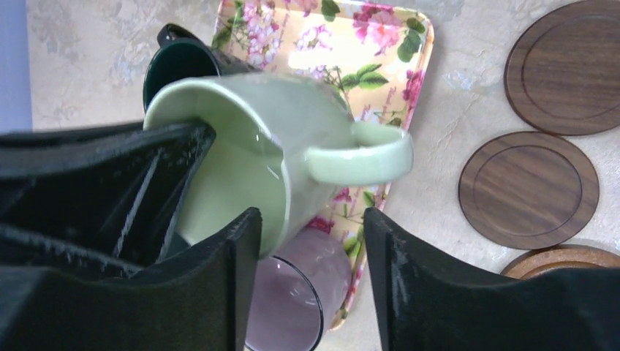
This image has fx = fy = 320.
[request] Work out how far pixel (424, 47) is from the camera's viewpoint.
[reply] From the lens, pixel (424, 47) is about 25.0 centimeters away.
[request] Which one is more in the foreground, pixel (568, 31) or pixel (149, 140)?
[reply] Pixel (568, 31) and pixel (149, 140) differ in depth, and the closer of them is pixel (149, 140).
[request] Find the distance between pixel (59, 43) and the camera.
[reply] Pixel (59, 43) is at a depth of 44.9 centimeters.
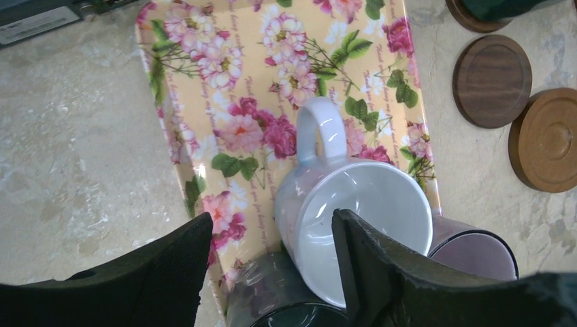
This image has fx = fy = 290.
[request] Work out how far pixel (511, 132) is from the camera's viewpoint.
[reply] From the lens, pixel (511, 132) is about 29.8 centimeters away.
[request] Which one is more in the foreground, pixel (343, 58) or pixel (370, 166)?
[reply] Pixel (343, 58) and pixel (370, 166) differ in depth, and the closer of them is pixel (370, 166).
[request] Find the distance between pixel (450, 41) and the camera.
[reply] Pixel (450, 41) is at a depth of 27.5 centimeters.
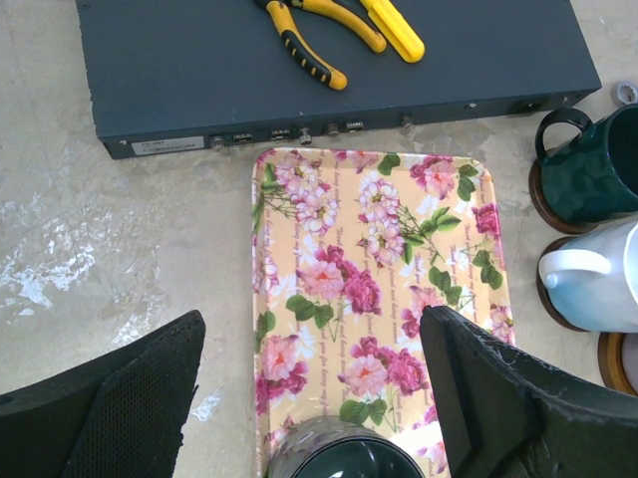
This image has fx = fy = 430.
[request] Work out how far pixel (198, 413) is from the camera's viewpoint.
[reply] From the lens, pixel (198, 413) is about 30.1 centimeters away.
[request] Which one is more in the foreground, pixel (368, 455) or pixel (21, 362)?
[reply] Pixel (368, 455) and pixel (21, 362) differ in depth, and the closer of them is pixel (368, 455).
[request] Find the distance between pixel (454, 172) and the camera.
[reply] Pixel (454, 172) is at a depth of 38.7 centimeters.
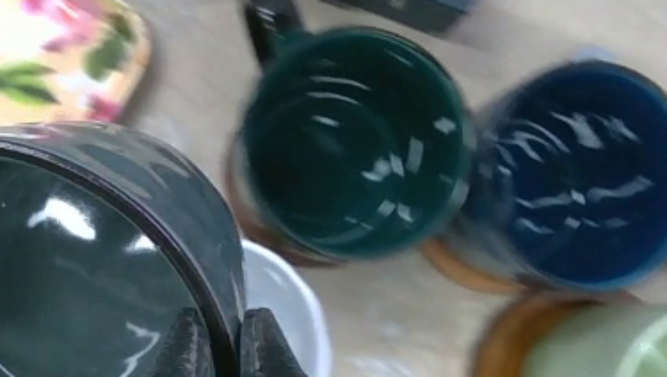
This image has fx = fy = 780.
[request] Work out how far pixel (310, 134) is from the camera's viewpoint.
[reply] From the lens, pixel (310, 134) is about 36.2 centimeters away.
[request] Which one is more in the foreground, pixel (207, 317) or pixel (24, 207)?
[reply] Pixel (207, 317) and pixel (24, 207) differ in depth, and the closer of them is pixel (207, 317).
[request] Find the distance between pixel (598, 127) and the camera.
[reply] Pixel (598, 127) is at a depth of 34.6 centimeters.
